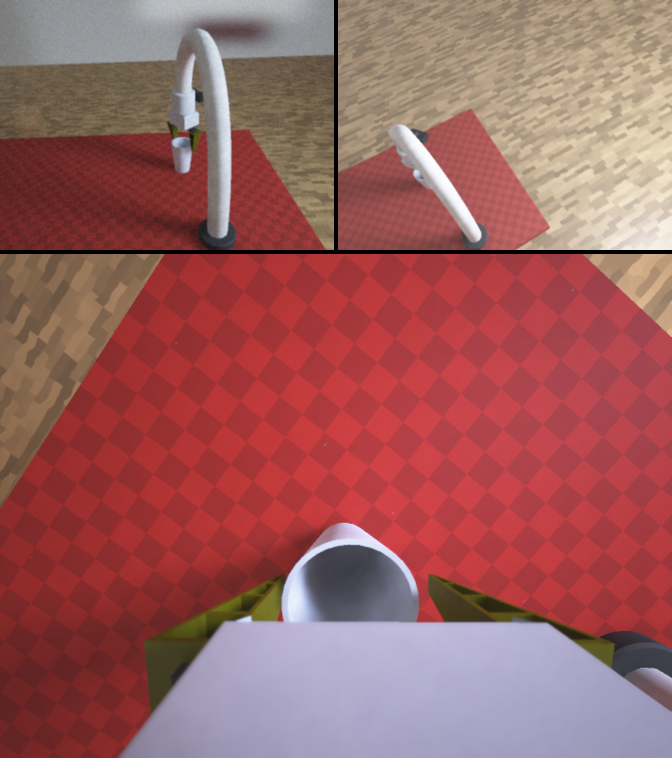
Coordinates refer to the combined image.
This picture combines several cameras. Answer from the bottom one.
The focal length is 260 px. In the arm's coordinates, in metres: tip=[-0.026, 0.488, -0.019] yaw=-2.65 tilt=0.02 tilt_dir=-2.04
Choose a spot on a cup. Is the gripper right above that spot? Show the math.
Cup: pixel (349, 581)
Spot straight below the gripper: (349, 546)
Offset right in the picture ~ -0.001 m
Offset up in the picture ~ -0.027 m
Picture right, in the arm's axes = (cos(yaw), sin(yaw)) = (cos(-2.65), sin(-2.65)) = (-0.882, -0.472)
Picture up, in the arm's axes = (-sin(yaw), cos(yaw)) = (0.472, -0.882)
Move = offset right * picture right + offset up * picture up = -0.001 * (-0.882, -0.472) + (-0.027) * (0.472, -0.882) = (-0.012, 0.024) m
Target = tip + move = (-0.026, 0.488) + (-0.012, 0.024) = (-0.038, 0.512) m
Length of the move = sqrt((-0.012)**2 + 0.024**2) = 0.027 m
Lined up (within 0.02 m)? 0.027 >= 0.02, so no
